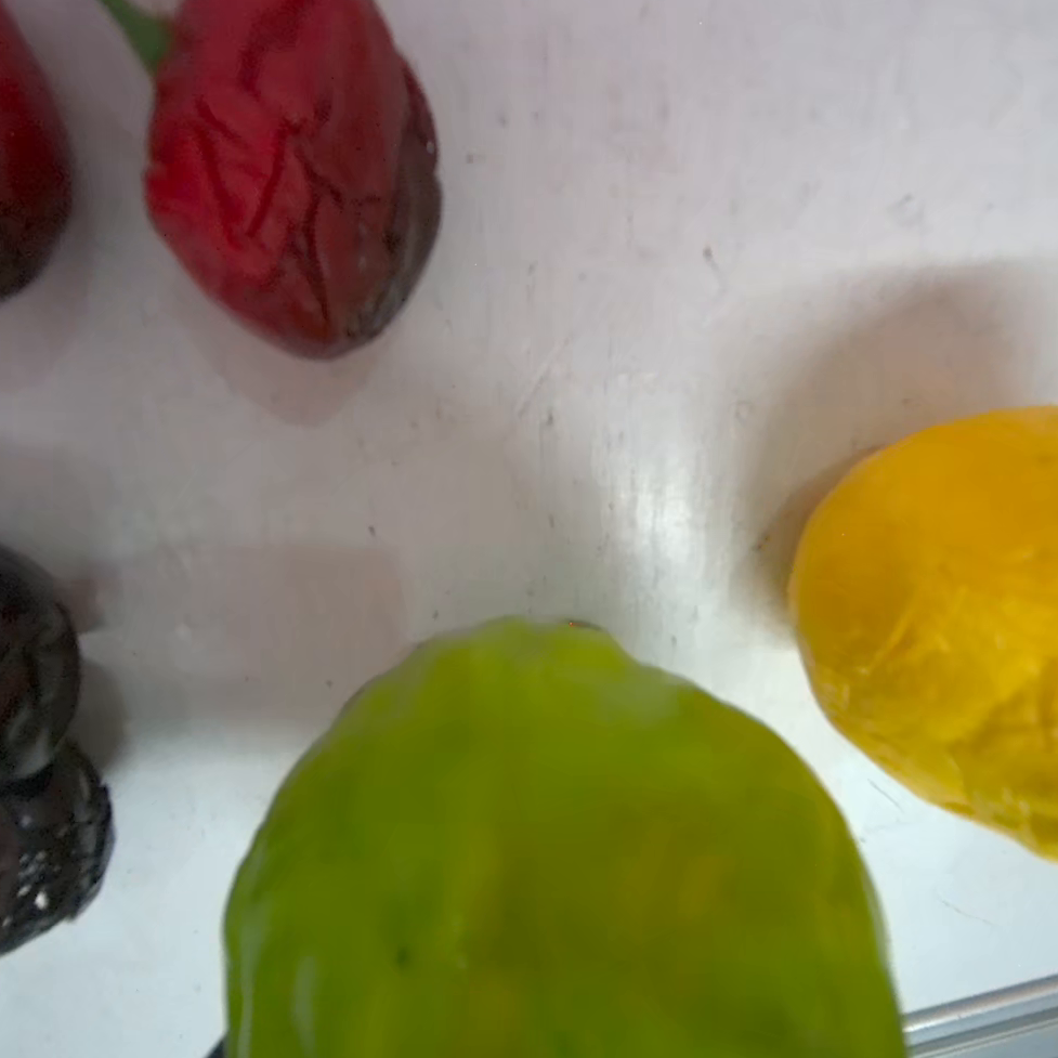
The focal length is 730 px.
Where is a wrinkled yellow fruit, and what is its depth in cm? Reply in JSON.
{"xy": [1018, 575], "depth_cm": 8.4}
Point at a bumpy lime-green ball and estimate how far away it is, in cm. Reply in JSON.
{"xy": [563, 1014], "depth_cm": 5.1}
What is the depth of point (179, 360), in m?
0.089
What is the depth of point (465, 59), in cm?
8.1
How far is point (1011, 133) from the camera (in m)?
0.097
